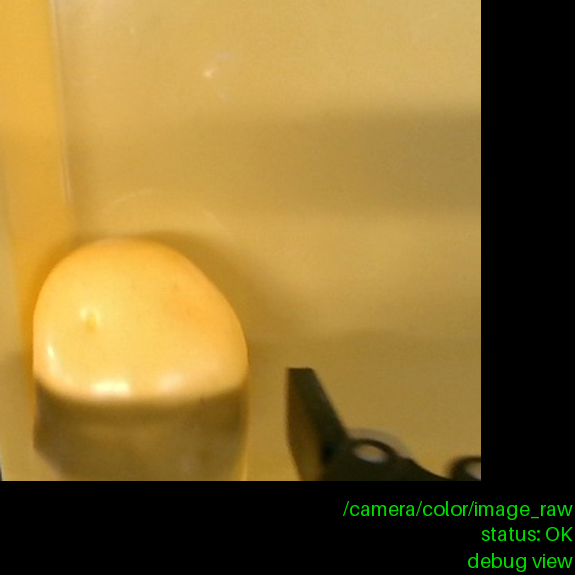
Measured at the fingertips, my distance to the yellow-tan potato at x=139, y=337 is 0.034 meters.
